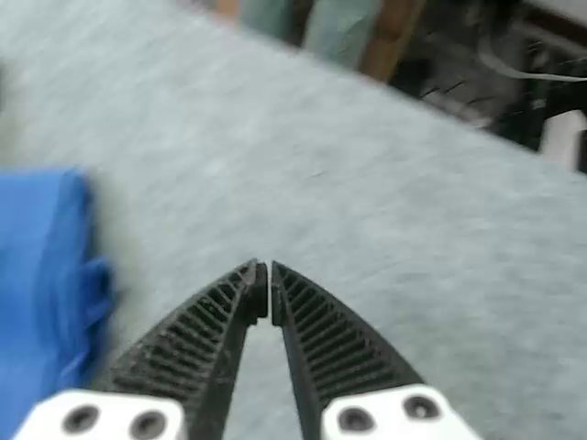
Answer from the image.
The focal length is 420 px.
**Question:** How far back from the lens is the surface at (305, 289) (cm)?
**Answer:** 11.8 cm.

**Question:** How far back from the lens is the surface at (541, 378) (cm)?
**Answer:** 23.3 cm.

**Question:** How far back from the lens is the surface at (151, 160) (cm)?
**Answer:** 25.5 cm.

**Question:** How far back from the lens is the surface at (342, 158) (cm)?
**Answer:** 27.0 cm.

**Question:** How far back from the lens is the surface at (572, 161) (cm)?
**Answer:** 91.9 cm.

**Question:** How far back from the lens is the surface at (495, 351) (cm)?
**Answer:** 23.5 cm.

